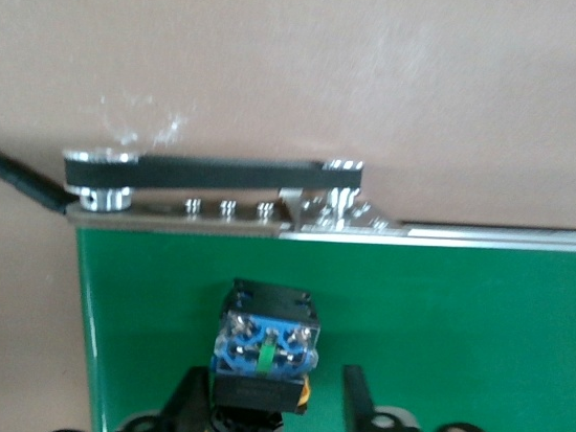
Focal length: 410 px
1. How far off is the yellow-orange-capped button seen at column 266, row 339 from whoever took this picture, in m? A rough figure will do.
0.13m.
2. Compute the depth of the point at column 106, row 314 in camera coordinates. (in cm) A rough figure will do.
17cm.
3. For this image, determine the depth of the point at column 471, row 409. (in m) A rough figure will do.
0.19m.
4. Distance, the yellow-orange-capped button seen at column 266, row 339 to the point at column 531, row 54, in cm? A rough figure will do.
21cm.
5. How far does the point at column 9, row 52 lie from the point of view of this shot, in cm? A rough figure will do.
20cm.
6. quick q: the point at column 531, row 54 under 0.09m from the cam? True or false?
False.
